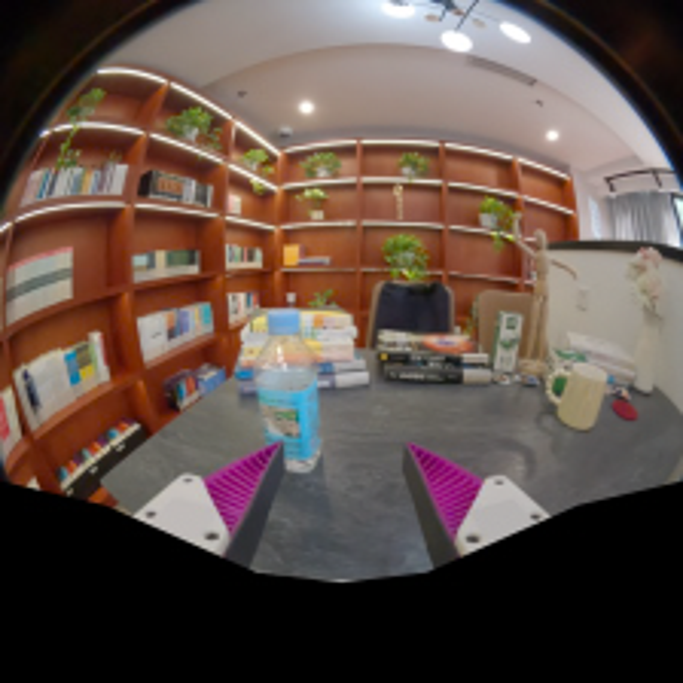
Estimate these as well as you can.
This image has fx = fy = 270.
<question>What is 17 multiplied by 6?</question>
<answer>17 multiplied by 6 is 102.</answer>
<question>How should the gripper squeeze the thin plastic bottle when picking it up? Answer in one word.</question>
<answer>Gently</answer>
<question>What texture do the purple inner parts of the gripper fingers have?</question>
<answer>They have a row of raised ridges.</answer>
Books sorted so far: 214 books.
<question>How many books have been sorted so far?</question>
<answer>214 books</answer>
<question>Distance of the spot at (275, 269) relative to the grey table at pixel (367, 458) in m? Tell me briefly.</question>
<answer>Approximately 2.47 metres.</answer>
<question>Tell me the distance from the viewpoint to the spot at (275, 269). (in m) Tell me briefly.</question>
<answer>Estimated at 2.52 metres.</answer>
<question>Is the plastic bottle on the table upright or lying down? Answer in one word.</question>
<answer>Upright</answer>
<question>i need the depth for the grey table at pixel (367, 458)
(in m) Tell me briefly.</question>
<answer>Maybe 0.31 metres.</answer>
